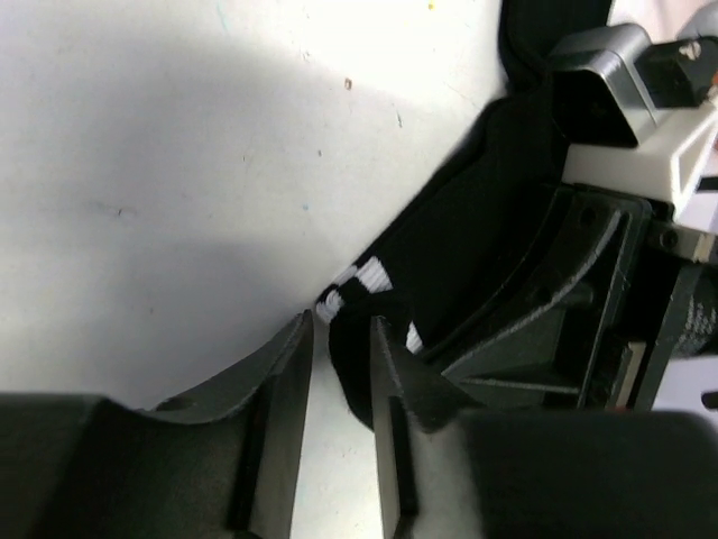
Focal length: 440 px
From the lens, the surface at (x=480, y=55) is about 17.0 cm away.
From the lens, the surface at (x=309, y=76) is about 12.6 cm away.
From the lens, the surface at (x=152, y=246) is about 11.2 cm away.
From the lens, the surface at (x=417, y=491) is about 5.5 cm away.
